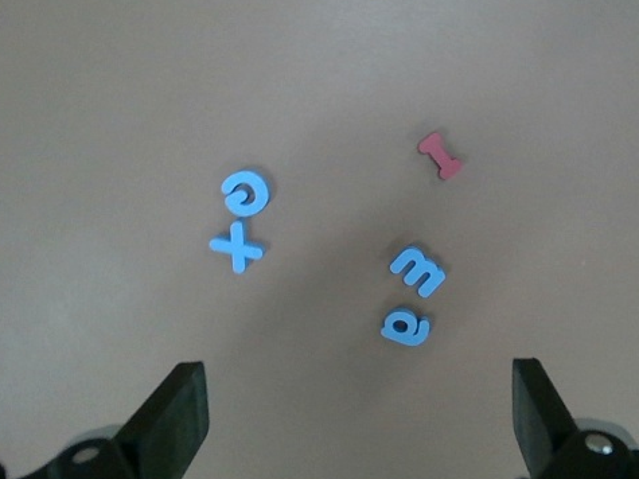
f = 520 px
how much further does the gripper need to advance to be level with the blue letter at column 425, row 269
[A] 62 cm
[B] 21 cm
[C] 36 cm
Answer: B
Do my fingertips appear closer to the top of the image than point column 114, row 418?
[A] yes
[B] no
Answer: A
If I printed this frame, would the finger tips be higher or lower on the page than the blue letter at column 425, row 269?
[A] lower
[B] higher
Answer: A
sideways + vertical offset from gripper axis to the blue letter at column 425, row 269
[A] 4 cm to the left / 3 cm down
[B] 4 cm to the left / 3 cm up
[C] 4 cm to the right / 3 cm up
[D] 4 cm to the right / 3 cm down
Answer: D
